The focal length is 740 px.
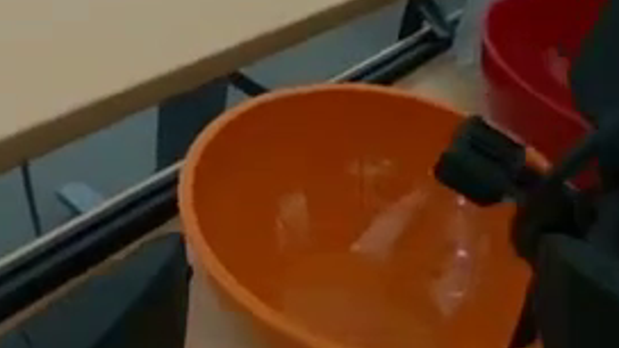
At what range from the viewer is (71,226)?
44.9 cm

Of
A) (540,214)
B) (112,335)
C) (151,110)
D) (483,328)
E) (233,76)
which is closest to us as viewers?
(112,335)

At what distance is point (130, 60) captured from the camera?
565 millimetres

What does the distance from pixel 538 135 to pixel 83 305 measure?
453mm

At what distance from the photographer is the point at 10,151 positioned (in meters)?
0.478

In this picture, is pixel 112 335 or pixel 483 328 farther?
pixel 483 328

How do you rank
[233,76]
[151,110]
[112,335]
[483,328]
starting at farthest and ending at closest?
[233,76]
[151,110]
[483,328]
[112,335]

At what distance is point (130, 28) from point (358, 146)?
249mm

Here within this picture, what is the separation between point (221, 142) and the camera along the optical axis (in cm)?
40.9

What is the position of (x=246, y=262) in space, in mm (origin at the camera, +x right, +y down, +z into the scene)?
(-36, 51, 426)

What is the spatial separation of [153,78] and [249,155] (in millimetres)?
160

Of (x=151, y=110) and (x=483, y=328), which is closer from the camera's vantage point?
(x=483, y=328)

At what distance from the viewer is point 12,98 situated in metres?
0.506

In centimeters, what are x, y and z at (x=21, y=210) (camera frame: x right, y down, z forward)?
(-18.8, 2.4, 48.4)

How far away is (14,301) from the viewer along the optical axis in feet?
1.356

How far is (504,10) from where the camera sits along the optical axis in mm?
578

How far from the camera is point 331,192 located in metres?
0.463

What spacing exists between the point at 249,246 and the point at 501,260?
0.144 m

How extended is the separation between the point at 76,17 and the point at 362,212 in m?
0.308

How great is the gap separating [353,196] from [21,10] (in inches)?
13.05

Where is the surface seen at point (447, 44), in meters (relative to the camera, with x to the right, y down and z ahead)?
(0.138, -0.130, 0.733)

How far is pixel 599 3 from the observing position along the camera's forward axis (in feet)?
2.025

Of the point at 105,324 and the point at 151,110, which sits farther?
the point at 151,110
